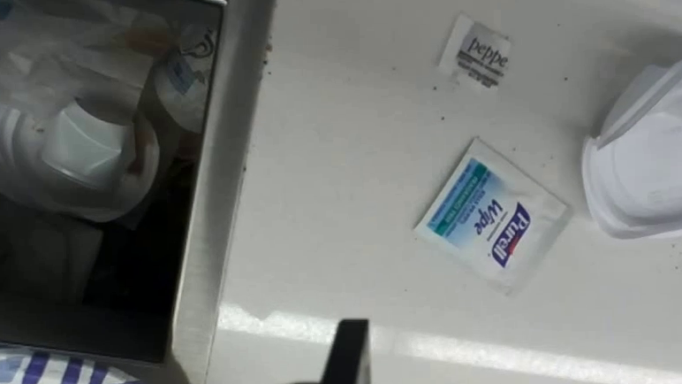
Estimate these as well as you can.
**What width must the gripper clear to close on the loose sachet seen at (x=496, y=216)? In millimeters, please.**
61

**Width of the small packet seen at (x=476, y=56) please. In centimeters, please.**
3.0

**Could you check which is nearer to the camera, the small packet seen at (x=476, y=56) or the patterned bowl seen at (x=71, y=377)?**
patterned bowl

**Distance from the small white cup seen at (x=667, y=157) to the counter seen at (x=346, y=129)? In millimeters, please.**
147

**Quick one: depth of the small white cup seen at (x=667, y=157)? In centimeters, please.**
29.8

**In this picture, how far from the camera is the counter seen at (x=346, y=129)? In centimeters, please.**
27.9

